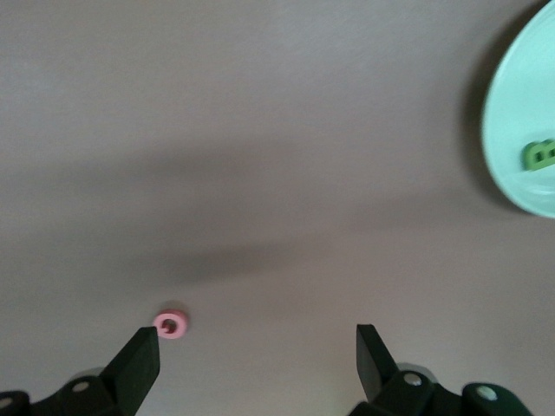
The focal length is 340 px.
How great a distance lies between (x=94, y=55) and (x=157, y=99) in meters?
0.06

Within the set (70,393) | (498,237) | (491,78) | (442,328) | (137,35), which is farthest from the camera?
(442,328)

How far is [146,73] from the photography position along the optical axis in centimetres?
26.9

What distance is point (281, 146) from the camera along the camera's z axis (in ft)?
0.96

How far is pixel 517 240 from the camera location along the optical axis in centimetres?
33.5

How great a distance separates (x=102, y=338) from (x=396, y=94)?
37.5 cm

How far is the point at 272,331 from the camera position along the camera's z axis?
35.7 cm

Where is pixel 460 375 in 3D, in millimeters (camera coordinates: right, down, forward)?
(212, 195, 390)

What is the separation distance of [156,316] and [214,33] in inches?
10.60

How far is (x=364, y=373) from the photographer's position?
0.430 ft

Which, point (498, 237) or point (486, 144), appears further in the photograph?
point (498, 237)

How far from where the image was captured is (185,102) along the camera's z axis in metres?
0.28

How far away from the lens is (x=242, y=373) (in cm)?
37.4

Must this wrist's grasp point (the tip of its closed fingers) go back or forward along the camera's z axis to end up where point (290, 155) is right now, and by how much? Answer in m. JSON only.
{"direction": "forward", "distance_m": 0.133}

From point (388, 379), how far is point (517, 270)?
0.32 meters

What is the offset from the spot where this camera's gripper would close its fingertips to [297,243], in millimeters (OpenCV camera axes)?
(28, -27, 161)

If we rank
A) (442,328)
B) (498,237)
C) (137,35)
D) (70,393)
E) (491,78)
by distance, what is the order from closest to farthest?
(70,393)
(137,35)
(491,78)
(498,237)
(442,328)

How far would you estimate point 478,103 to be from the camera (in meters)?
0.29

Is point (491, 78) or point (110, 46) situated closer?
point (110, 46)

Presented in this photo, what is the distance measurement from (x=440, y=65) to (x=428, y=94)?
2.5 cm

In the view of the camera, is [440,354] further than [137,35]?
Yes

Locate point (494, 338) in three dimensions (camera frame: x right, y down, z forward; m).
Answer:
(0.242, 0.146, 0.374)

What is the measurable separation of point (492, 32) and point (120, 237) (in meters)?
0.37

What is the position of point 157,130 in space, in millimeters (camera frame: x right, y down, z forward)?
(-104, -67, 284)

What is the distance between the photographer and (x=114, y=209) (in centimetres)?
30.5

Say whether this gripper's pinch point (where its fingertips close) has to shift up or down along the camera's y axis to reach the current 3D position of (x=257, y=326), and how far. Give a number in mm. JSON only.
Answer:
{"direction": "down", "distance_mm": 64}

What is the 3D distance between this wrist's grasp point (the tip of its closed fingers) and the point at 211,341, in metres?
0.22
